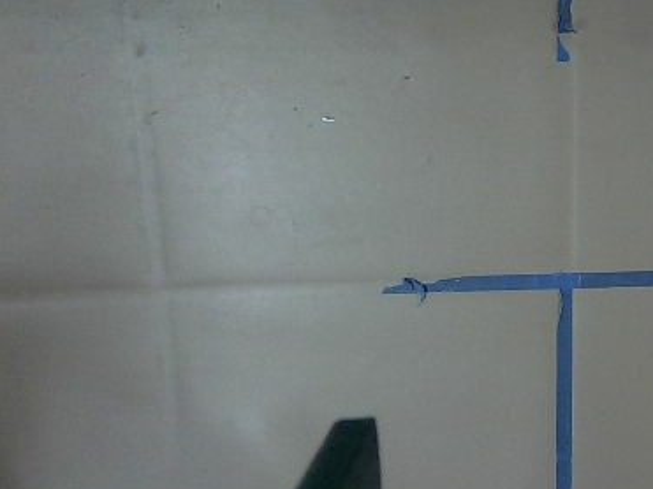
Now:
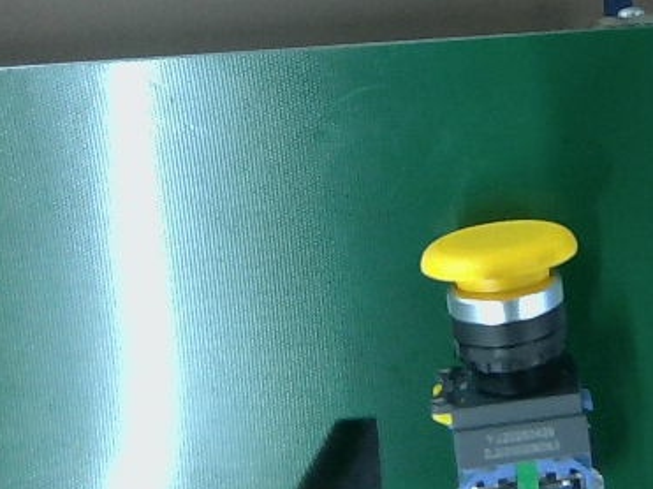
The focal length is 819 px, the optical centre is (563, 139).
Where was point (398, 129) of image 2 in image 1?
out of view
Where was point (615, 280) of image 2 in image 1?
out of view
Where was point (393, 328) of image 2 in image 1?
out of view
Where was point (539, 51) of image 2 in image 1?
out of view
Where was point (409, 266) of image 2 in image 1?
out of view
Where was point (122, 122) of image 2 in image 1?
out of view
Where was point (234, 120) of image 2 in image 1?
out of view
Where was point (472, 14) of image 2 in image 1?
out of view
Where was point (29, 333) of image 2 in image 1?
out of view
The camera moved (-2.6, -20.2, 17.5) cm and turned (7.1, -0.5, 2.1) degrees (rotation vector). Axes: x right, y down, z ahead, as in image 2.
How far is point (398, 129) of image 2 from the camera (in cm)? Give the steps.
Same point in image 1: out of view, so can't triangulate
Depth ≈ 22.2 cm
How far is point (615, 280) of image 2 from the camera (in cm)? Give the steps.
Same point in image 1: out of view, so can't triangulate
Depth ≈ 22.9 cm
